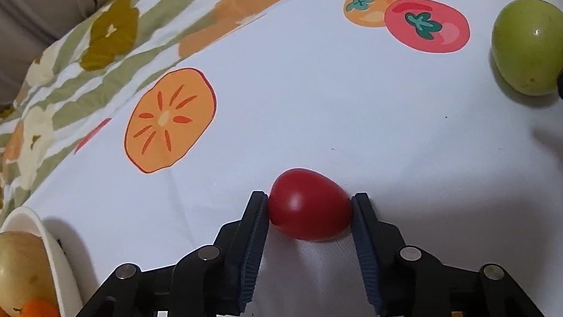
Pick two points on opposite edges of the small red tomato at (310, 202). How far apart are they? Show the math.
Real size ≈ 2.9 cm
Endpoints: (303, 240), (317, 172)
Apparent size = √((317 − 303)² + (240 − 172)²) = 69 px
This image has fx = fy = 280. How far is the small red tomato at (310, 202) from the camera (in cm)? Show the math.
Distance = focal length × real size ÷ apparent size = 280 × 2.9 ÷ 69 = 11.8 cm
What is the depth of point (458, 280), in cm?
6.5
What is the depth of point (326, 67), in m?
0.172
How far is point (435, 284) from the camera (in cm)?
6.0
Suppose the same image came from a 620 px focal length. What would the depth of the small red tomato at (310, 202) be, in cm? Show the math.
Distance = focal length × real size ÷ apparent size = 620 × 2.9 ÷ 69 = 26.1 cm
